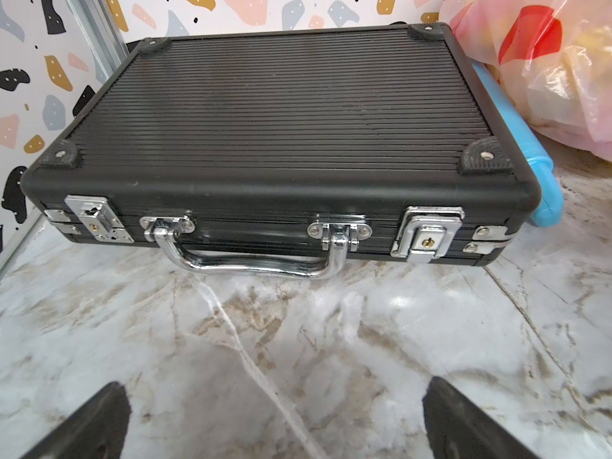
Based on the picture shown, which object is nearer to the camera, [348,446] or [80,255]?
[348,446]

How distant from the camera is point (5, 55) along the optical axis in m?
0.268

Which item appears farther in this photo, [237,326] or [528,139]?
[528,139]

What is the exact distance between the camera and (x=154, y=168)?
161mm

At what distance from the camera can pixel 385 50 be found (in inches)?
9.34

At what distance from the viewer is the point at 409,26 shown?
256 millimetres

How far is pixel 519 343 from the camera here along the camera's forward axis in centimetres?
16.9

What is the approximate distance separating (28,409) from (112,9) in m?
0.428

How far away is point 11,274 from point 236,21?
0.355 m

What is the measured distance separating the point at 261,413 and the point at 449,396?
96 millimetres

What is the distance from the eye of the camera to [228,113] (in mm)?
193

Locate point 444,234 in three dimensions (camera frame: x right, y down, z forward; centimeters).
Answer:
(6.6, 0.2, 15.3)

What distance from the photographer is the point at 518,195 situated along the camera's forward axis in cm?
14.7

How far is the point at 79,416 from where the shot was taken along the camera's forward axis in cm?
7.1

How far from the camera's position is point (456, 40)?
0.242 meters

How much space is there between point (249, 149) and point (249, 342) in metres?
0.103

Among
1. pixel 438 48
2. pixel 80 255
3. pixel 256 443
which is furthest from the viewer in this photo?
pixel 438 48

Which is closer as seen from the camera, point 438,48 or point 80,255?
point 80,255

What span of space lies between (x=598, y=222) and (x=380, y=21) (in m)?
0.305

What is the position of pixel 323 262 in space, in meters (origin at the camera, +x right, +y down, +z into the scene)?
(0.009, 0.018, 0.177)

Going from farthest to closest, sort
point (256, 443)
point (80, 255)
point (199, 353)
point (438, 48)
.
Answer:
point (438, 48)
point (80, 255)
point (199, 353)
point (256, 443)

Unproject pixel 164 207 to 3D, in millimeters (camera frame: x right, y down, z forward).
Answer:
(-79, -11, 157)
